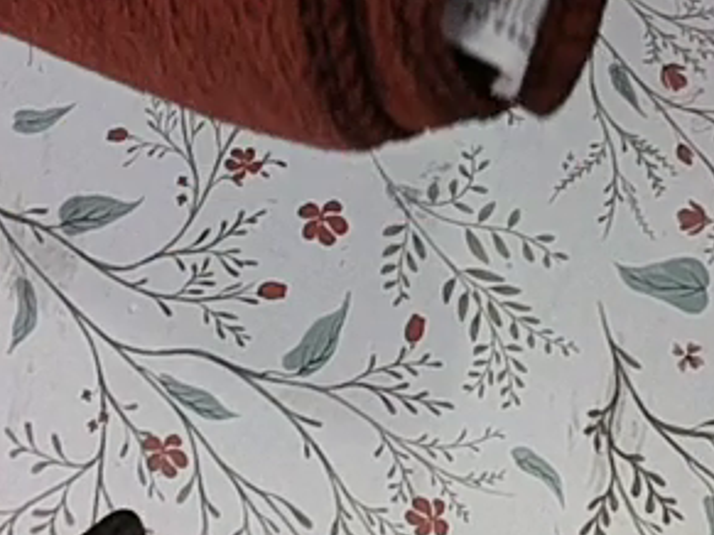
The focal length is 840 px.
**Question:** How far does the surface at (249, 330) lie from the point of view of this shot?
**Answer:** 28.1 cm, roughly.

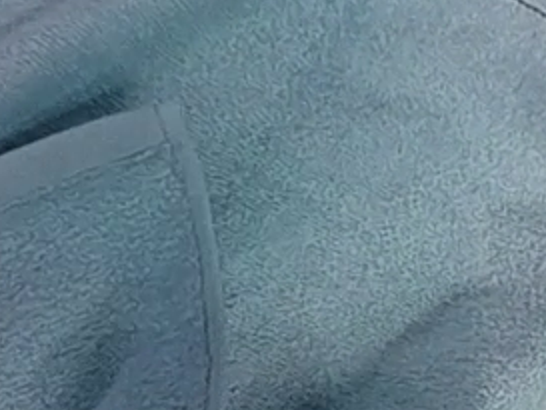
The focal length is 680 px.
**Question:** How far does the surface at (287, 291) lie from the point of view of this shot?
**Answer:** 20.9 cm, roughly.

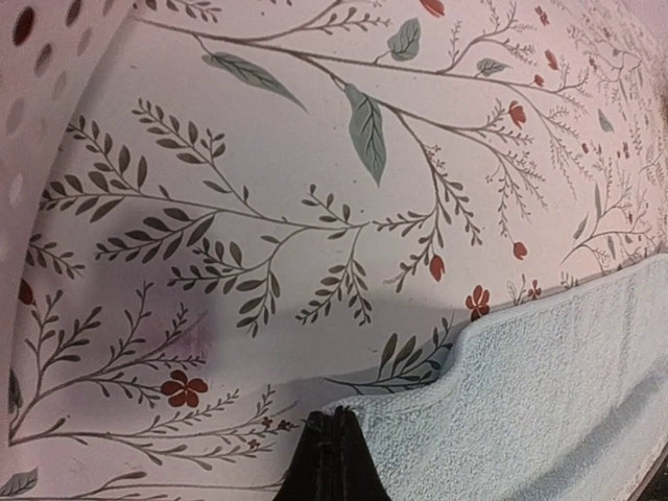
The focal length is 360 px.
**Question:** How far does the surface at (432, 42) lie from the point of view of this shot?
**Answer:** 14.6 cm, roughly.

